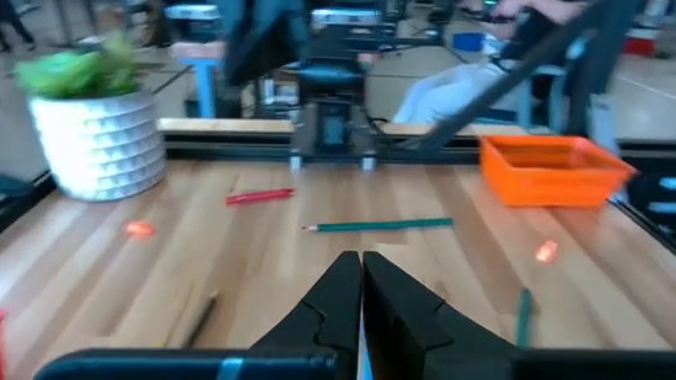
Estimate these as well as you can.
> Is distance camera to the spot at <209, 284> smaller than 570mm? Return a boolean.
True
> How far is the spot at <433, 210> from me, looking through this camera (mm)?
486
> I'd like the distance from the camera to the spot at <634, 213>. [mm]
492
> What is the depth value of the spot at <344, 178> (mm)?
552
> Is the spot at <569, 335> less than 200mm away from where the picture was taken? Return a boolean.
False
